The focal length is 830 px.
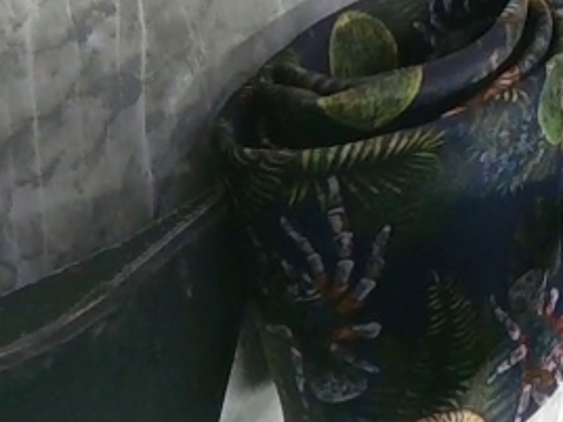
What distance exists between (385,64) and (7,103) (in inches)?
2.83

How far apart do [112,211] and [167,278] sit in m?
0.027

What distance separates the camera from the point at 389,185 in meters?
0.123

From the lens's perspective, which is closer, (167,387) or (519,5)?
(167,387)

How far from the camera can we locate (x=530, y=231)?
0.133 meters

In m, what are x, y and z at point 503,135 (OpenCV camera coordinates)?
(0.034, -0.012, 0.125)

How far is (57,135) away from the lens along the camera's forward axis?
0.411 ft

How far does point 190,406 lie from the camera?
0.126 meters

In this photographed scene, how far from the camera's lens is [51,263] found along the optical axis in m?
0.130

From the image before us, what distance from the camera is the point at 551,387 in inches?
5.83

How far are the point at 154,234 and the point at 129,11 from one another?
3.6 centimetres

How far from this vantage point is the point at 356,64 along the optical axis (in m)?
0.157

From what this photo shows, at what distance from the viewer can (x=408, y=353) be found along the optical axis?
0.135 metres

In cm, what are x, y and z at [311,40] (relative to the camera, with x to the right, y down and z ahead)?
(0.6, -3.2, 15.3)

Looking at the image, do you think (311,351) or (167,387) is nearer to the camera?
(167,387)

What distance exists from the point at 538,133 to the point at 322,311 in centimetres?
4.5

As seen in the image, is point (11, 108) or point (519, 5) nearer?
point (11, 108)

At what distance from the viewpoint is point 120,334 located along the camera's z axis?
9.8 centimetres

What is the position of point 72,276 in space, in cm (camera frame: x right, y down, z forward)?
(-2.4, 0.7, 10.5)

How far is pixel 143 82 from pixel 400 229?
0.154ft

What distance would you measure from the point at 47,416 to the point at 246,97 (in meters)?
0.071
